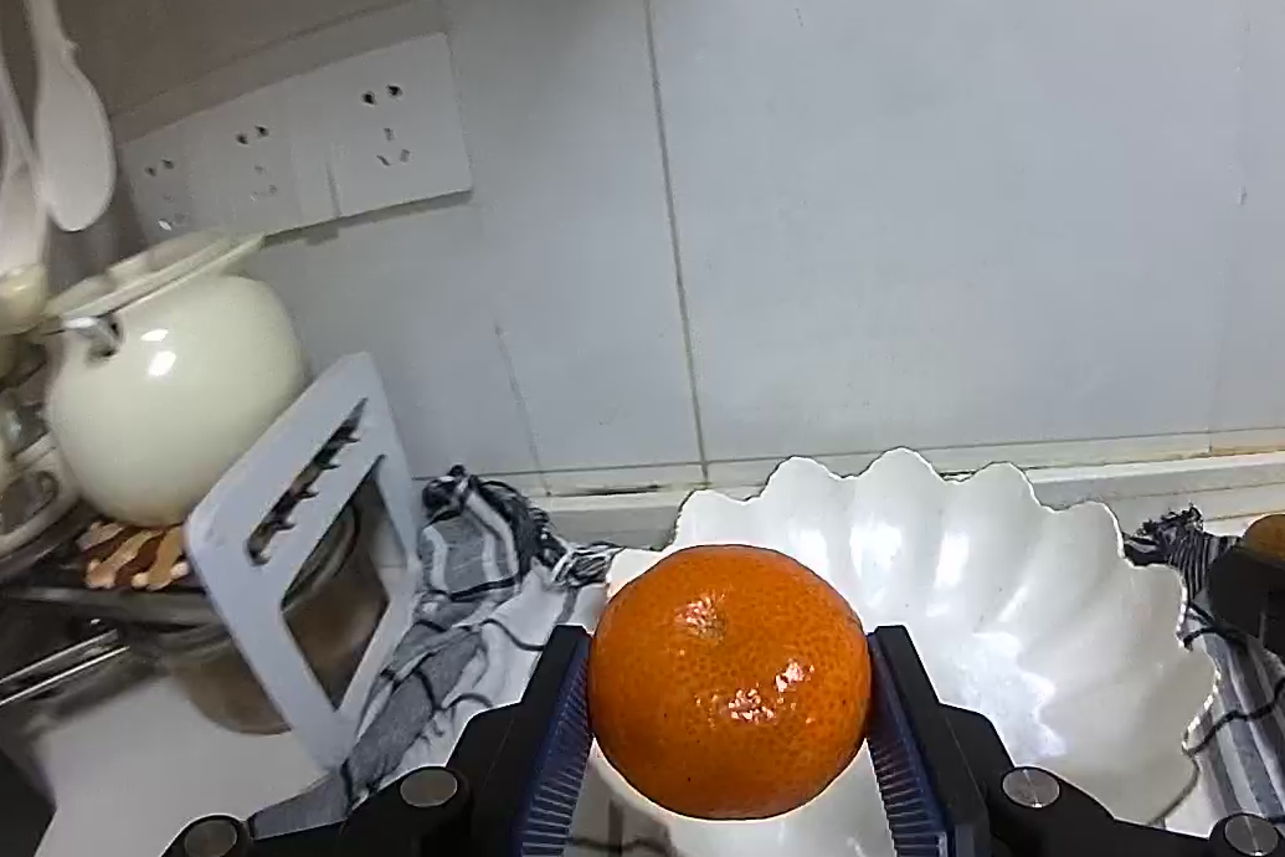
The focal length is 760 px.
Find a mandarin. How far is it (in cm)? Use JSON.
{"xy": [725, 683], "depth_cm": 9.5}
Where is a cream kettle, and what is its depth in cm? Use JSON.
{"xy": [174, 353], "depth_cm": 29.0}
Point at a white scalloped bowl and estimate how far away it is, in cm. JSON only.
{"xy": [1029, 616], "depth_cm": 38.3}
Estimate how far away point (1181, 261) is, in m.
0.38
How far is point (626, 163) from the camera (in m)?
0.38
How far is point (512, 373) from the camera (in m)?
0.44
